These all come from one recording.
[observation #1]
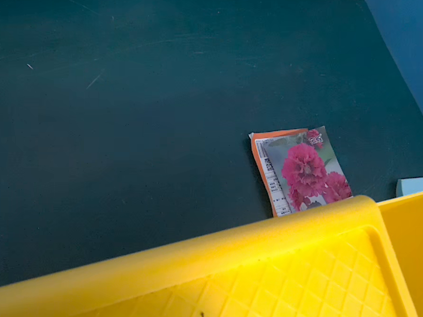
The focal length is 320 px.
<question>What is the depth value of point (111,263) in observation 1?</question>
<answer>10.4 centimetres</answer>
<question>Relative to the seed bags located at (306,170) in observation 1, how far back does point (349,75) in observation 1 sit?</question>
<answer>10.4 centimetres</answer>
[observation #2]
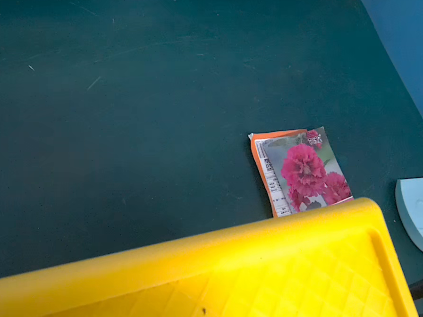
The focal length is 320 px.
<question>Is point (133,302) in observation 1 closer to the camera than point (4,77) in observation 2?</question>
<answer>Yep</answer>
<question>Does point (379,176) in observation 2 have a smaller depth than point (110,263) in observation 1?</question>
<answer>Nope</answer>
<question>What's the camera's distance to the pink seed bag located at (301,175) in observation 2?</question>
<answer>43.4 centimetres</answer>
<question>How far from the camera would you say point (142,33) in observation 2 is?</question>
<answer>40.5 centimetres</answer>
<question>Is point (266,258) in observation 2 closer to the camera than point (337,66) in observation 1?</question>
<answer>Yep</answer>
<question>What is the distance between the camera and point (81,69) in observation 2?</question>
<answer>35.5 centimetres</answer>
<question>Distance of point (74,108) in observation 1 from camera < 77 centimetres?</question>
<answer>Yep</answer>
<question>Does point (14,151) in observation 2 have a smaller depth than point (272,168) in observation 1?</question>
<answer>Yep</answer>
